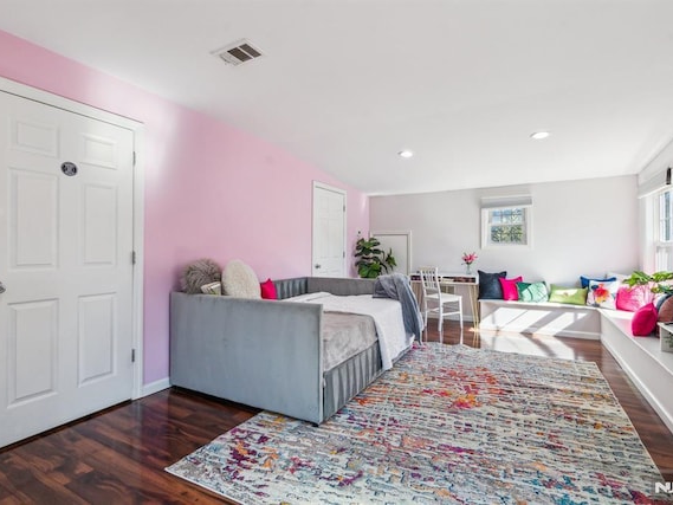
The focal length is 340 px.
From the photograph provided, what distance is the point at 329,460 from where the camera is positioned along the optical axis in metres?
1.78

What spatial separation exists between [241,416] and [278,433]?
37cm

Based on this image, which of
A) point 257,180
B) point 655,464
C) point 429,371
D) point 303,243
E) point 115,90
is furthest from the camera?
point 303,243

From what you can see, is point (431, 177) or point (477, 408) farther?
point (431, 177)

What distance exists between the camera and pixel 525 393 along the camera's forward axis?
2563 millimetres

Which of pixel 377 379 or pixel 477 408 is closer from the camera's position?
pixel 477 408

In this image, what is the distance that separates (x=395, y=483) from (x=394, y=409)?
762 mm

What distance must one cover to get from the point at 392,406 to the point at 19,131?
2.86 m

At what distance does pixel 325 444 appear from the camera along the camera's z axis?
1.94 m

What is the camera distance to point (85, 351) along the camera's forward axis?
2328 mm

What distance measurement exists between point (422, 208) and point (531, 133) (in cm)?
256

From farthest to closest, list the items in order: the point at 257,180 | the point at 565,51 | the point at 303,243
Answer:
the point at 303,243 > the point at 257,180 > the point at 565,51

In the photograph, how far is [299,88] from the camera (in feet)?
8.71

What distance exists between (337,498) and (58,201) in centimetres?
232

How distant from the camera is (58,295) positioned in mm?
2197

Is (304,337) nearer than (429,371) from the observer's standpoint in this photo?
Yes

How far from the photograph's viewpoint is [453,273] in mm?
5516

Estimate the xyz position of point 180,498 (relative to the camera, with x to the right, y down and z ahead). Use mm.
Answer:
(-681, 1078, 1525)

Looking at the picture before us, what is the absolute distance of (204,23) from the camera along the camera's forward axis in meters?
1.93

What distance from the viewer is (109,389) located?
245 cm

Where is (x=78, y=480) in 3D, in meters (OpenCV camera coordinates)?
(-1.22, 1.08, 1.67)

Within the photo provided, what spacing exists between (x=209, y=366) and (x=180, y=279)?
78 cm

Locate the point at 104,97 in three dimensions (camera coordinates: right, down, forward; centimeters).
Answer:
(-159, -106, 241)
